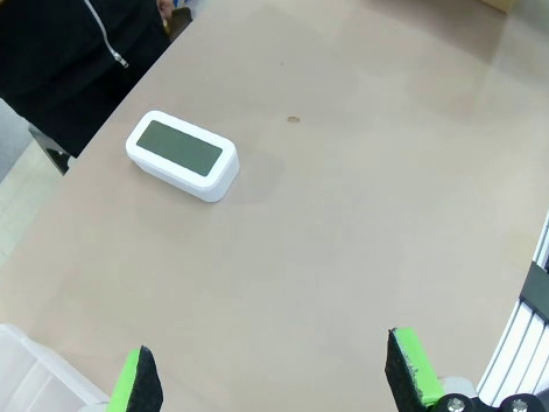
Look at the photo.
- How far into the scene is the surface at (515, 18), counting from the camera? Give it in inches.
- 23.7 in.
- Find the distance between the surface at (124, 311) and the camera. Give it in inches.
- 18.6 in.
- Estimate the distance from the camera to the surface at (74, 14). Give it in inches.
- 21.1 in.
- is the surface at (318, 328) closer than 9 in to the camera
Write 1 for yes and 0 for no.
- 0
